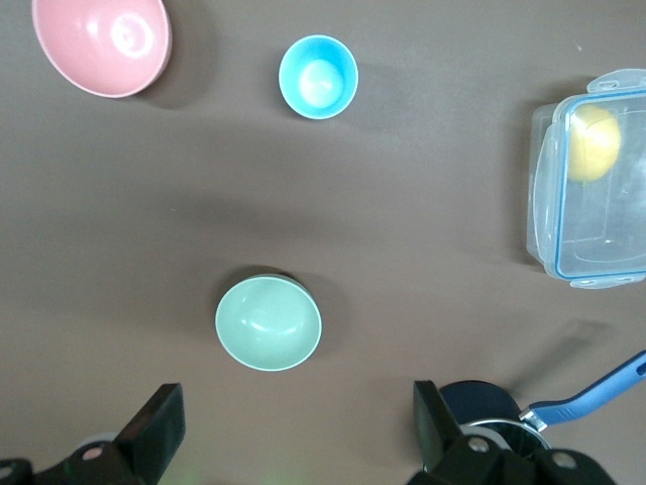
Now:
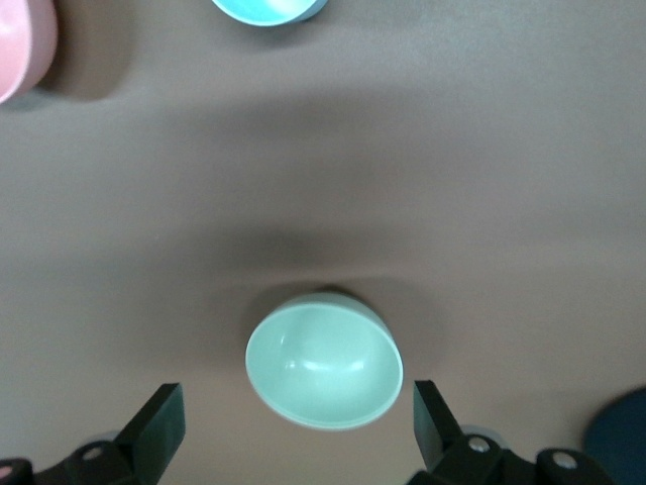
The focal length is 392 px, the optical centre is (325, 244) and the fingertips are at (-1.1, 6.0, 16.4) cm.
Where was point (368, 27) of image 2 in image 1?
[353, 126]
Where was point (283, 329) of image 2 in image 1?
[247, 292]
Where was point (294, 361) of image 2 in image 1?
[246, 319]
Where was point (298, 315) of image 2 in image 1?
[261, 283]
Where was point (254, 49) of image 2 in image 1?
[284, 115]
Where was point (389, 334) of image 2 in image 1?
[317, 309]
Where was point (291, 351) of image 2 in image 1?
[246, 311]
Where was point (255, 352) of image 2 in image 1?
[225, 305]
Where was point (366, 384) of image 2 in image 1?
[292, 345]
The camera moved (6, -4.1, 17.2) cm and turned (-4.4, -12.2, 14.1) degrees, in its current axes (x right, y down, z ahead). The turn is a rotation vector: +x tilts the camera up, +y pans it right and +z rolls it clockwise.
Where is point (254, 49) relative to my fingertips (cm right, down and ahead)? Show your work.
In image 1: (284, 115)
Lens distortion: small
Without the rotation = (284, 115) rotated by (4.4, 12.2, -14.1) degrees = (332, 86)
Shift in x = 332 − 254 = 78 px
Pixels from centre = 332 − 325 = 7 px
Depth = (focal length × move right − pixels from centre × move ahead) / shift = (392 × 6 − 7 × 17.2) / 78 = (2352 − 120.4) / 78 = 2231.6 / 78 = 28.6 cm
Right of the camera ≈ -5.2 cm
Down from the camera ≈ -14.4 cm
Offset = (right, down, depth) − fingertips = (-5.2, -14.4, 28.6) − (-1.1, 6.0, 16.4) = (-4.1, -20.4, 12.2) cm
Is that point where the fingertips would close? no
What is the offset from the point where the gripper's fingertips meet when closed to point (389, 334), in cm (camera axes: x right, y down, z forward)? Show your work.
In image 1: (317, 309)
Lens distortion: small
Without the rotation = (317, 309) rotated by (4.4, 12.2, -14.1) degrees = (413, 269)
Shift in y = 269 − 334 = -65 px
Pixels from centre = 269 − 244 = 25 px
Depth = (focal length × move down − pixels from centre × move ahead) / shift = (392 × (-4.1) − 25 × 17.2) / (-65) = (-1607.2 − 430) / (-65) = -2037.2 / (-65) = 31.3 cm
Right of the camera = (x − centre x) × depth / focal length = (389 − 325) × 31.3 / 392 = 5.1 cm
Down from the camera = (y − centre y) × depth / focal length = (334 − 244) × 31.3 / 392 = 7.2 cm
Offset = (right, down, depth) − fingertips = (5.1, 7.2, 31.3) − (-1.1, 6.0, 16.4) = (6.2, 1.2, 14.9) cm
Is that point where the fingertips would close? no
